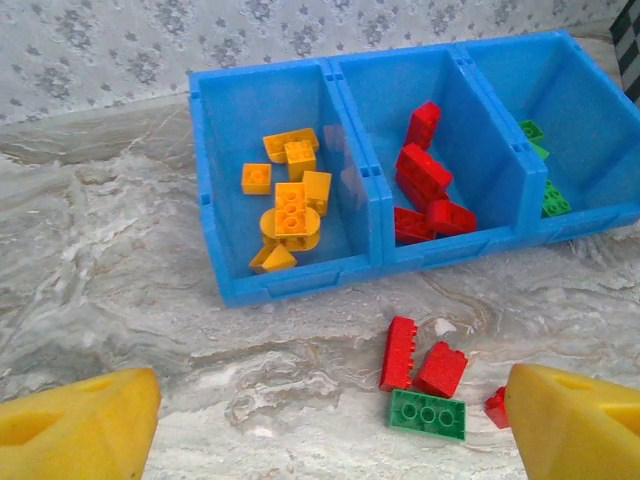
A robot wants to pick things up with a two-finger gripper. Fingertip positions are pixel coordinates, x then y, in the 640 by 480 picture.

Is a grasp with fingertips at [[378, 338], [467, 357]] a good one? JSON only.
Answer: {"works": true}

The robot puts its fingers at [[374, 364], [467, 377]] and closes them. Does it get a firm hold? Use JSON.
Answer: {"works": true}

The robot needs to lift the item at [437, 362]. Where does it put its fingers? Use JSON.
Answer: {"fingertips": [[370, 369], [466, 388]]}

